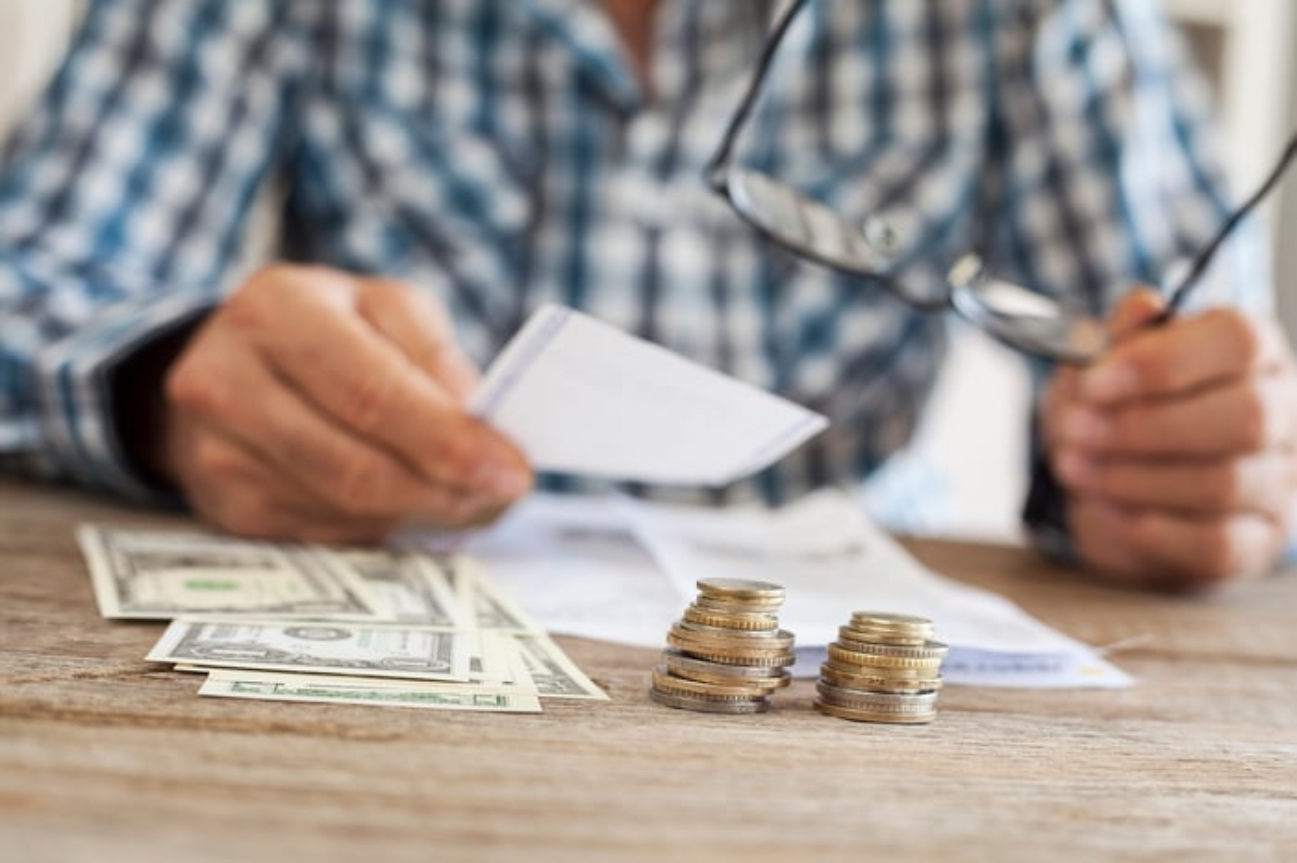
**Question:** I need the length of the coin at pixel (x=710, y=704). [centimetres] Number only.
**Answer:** 2.6

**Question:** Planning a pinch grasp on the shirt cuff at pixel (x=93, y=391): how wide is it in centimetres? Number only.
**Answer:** 6.3

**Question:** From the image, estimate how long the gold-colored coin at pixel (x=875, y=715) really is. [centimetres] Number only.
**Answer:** 2.6

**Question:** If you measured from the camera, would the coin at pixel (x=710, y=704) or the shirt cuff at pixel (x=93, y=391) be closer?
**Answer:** coin

